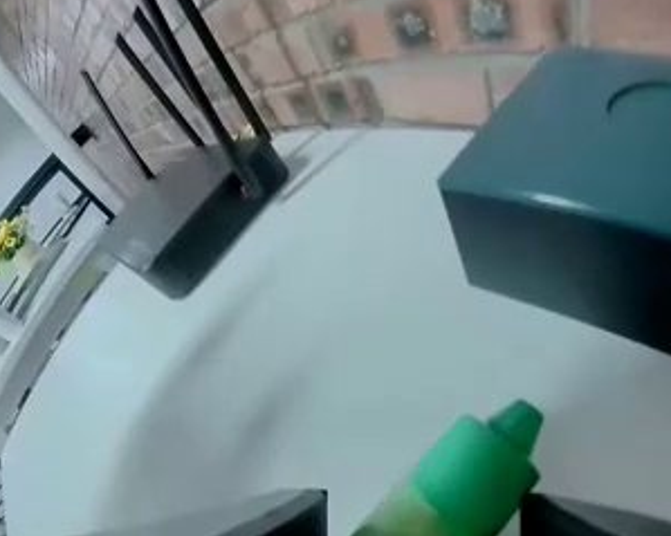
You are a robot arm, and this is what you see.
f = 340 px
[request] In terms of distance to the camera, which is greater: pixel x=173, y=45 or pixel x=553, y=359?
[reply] pixel x=173, y=45
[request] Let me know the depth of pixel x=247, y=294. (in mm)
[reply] ~264 mm
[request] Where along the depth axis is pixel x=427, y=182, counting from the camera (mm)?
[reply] ~249 mm
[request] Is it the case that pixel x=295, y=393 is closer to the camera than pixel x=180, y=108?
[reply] yep
